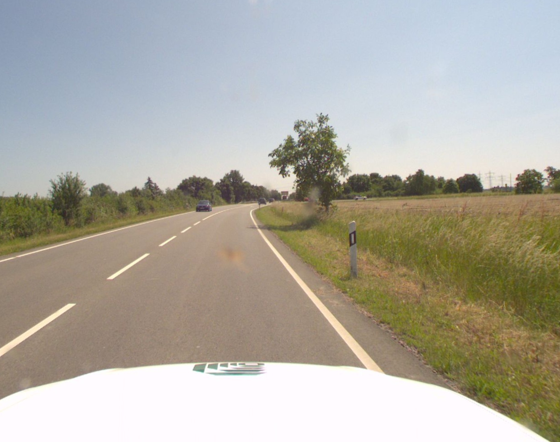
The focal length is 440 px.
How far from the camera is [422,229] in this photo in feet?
36.9

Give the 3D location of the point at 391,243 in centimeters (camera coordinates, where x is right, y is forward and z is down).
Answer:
(263, 1127, 51)

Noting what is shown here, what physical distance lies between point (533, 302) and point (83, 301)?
20.1 feet

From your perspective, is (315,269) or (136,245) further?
(136,245)

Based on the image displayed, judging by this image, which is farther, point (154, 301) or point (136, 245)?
point (136, 245)

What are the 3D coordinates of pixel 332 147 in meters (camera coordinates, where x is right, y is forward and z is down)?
(2.70, 24.21, -3.96)

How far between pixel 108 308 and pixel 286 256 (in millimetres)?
6228

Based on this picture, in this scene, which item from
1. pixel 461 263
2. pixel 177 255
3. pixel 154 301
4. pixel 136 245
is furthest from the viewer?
pixel 136 245

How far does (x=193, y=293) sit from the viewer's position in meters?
7.09

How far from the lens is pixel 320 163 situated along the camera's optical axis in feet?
75.2

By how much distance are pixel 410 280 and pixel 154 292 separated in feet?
15.8

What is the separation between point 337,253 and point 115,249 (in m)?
6.70

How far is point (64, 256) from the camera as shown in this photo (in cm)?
1133

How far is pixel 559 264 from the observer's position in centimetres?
582

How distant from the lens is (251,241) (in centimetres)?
1578

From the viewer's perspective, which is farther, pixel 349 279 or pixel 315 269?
pixel 315 269

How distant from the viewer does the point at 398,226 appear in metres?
13.3

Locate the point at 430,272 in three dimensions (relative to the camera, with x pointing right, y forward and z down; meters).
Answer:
(2.84, 9.06, 0.97)

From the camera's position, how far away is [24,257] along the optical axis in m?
11.1

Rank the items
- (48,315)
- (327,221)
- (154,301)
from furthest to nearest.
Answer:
(327,221) > (154,301) > (48,315)

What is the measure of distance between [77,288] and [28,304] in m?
1.09

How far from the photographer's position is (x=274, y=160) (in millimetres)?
24135

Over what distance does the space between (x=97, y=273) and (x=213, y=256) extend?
342 cm
